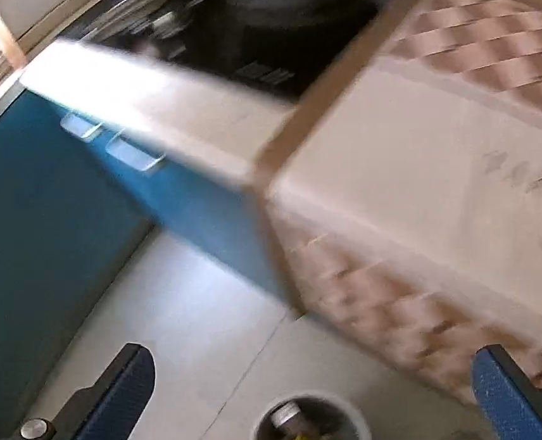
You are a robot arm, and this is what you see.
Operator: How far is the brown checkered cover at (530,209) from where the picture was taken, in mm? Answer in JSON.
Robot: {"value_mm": 290}
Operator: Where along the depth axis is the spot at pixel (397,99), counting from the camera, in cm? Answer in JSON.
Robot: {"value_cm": 38.8}
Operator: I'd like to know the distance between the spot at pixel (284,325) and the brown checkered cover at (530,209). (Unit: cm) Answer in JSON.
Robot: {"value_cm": 84.9}
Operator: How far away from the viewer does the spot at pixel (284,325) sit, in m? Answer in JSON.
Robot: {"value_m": 1.059}
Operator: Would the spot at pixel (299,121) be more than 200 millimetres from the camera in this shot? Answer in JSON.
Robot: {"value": true}
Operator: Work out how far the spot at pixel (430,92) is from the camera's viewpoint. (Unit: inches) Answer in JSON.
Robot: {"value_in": 15.2}
